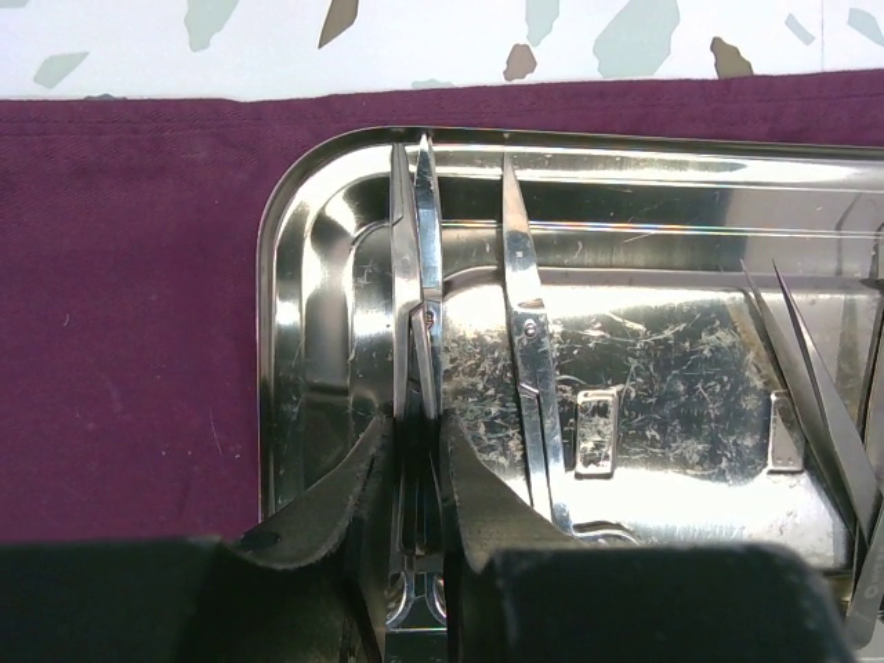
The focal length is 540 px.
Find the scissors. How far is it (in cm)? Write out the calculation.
Position in the image: (526, 311)
Endpoints: (511, 345), (551, 340)
Apparent size = sqrt((551 - 511)^2 + (345 - 340)^2) = 40 px
Actual size: about 1.1 cm
Depth = focal length * actual size / apparent size = 540 * 1.1 / 40 = 14.8 cm
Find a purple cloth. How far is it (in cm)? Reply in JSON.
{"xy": [133, 200], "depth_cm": 14.1}
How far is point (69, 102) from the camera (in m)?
0.139
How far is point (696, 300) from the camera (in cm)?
15.2
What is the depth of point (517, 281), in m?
0.143
